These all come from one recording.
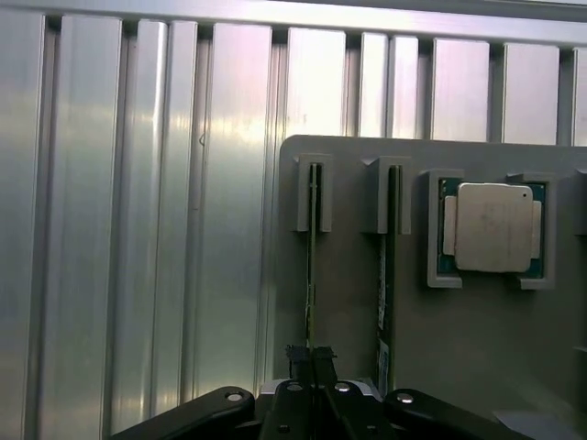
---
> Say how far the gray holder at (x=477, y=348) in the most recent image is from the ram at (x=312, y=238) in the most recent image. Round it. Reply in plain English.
Best guess: 11 cm.
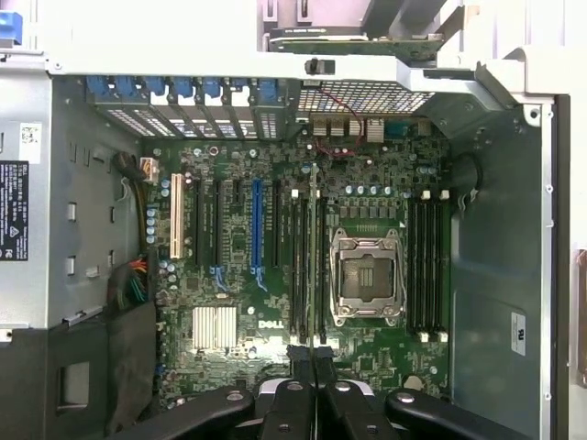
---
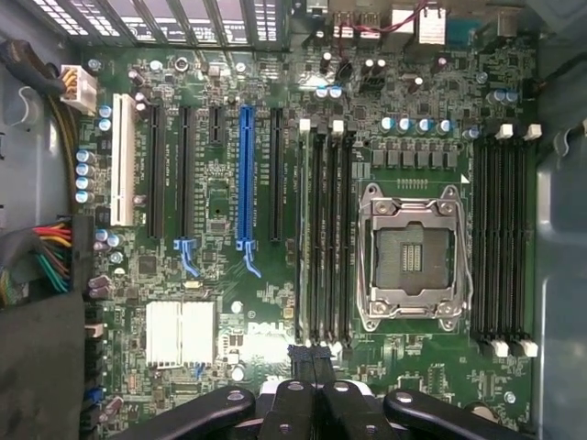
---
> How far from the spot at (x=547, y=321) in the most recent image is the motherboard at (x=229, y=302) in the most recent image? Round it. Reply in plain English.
Around 22 cm.
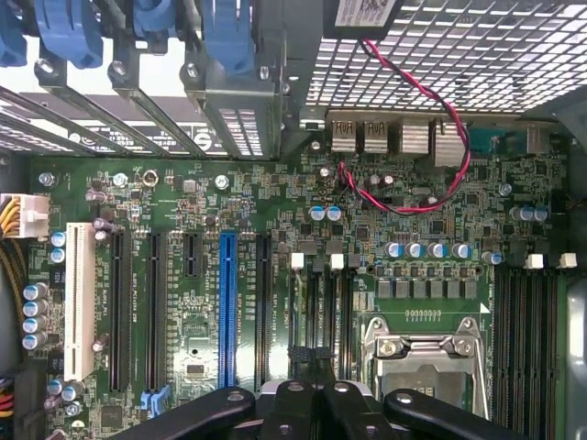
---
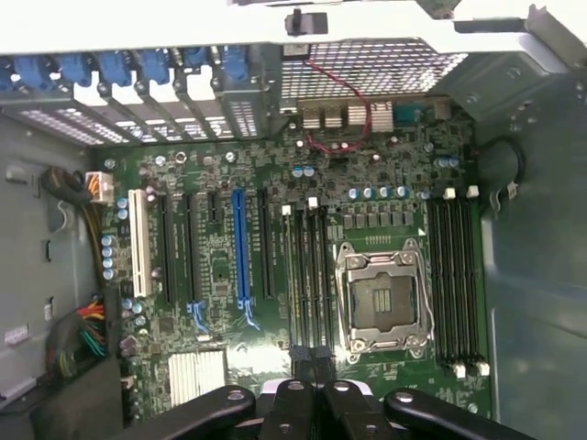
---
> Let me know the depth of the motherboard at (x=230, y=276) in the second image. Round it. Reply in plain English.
Depth: 38 cm.
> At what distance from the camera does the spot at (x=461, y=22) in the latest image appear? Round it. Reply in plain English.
It's about 18 cm away.
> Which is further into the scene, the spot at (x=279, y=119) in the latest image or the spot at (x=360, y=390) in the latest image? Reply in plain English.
Farther: the spot at (x=279, y=119) in the latest image
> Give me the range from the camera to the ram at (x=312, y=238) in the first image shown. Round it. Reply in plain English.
The ram at (x=312, y=238) in the first image shown sits about 16 cm away.
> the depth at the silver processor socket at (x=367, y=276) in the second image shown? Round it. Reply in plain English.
Roughly 38 cm from the viewpoint.
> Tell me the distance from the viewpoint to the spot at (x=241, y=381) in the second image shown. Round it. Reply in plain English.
38 cm, roughly.
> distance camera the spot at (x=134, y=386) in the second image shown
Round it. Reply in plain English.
Roughly 30 cm from the viewpoint.
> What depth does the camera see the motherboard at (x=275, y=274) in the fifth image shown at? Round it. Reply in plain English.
Close to 31 cm.
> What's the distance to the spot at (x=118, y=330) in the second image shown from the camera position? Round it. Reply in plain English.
27 cm, roughly.
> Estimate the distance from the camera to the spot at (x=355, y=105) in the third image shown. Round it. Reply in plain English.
It's 26 cm away.
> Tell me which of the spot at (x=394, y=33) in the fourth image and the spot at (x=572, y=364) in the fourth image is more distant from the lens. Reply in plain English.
The spot at (x=572, y=364) in the fourth image is the more distant one.
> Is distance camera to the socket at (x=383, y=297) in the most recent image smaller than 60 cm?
yes
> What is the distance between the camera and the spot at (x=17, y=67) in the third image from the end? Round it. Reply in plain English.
It's 19 cm away.
